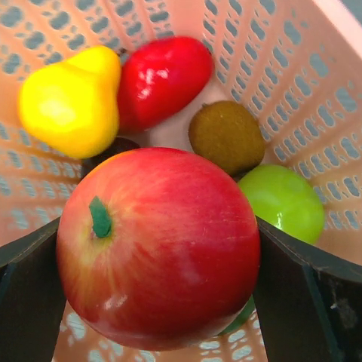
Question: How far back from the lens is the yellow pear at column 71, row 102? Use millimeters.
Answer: About 185mm.

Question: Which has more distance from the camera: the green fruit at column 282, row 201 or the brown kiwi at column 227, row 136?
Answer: The brown kiwi.

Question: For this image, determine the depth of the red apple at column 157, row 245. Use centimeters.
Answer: About 8.6cm.

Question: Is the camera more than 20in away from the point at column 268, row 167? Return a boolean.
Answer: False

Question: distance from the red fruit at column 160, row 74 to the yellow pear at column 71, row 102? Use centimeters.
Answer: About 7.9cm.

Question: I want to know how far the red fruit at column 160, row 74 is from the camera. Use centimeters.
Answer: About 23.2cm.

